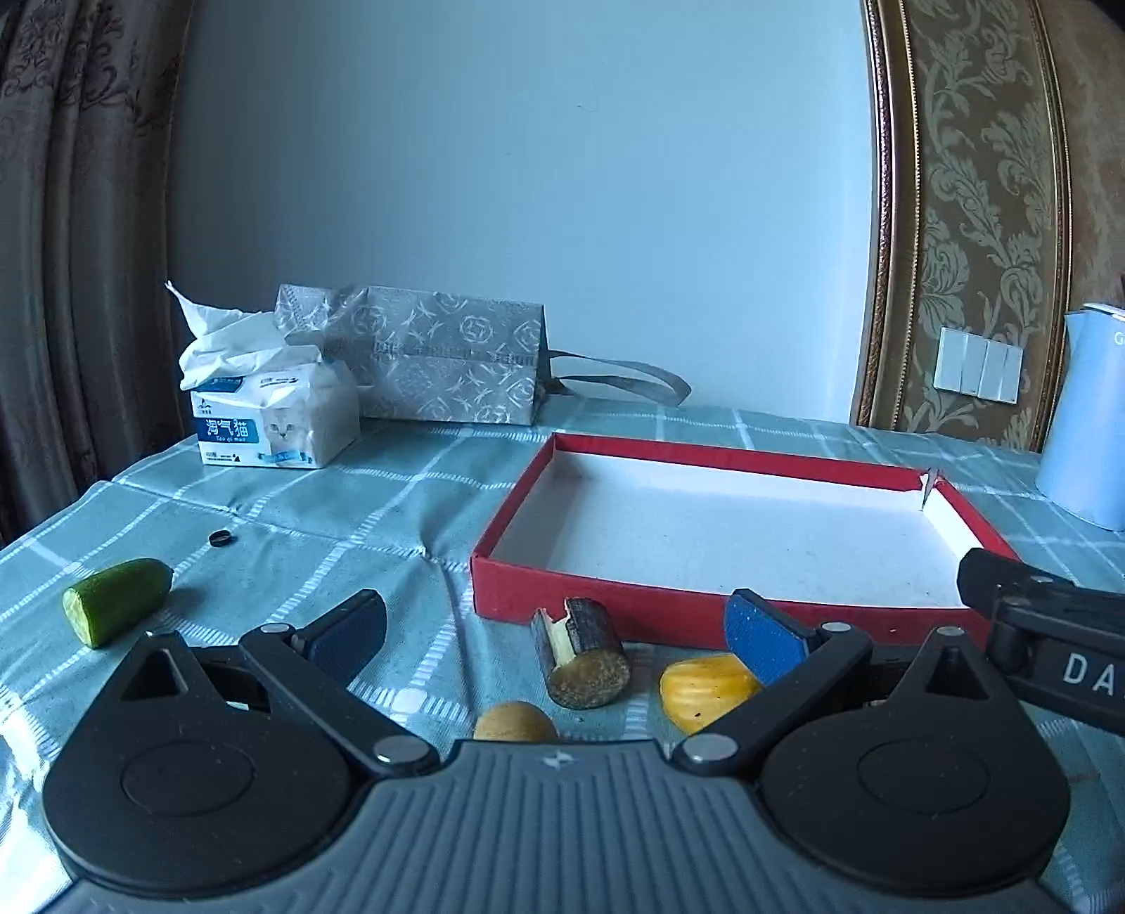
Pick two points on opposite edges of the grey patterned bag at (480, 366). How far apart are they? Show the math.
Real span ≈ 11.6 cm
Endpoints: (477, 422), (485, 299)
Span in pixels = √((485 - 477)² + (422 - 299)²) = 123 px
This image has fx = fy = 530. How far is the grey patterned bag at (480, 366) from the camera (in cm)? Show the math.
Distance from the camera = focal length × real span / span in pixels = 530 × 11.6 / 123 = 50.0 cm
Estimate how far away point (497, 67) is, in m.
0.633
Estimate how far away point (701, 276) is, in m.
0.706
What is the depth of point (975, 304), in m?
0.559
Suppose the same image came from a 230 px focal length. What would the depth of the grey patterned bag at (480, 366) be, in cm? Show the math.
Distance from the camera = focal length × real span / span in pixels = 230 × 11.6 / 123 = 21.7 cm
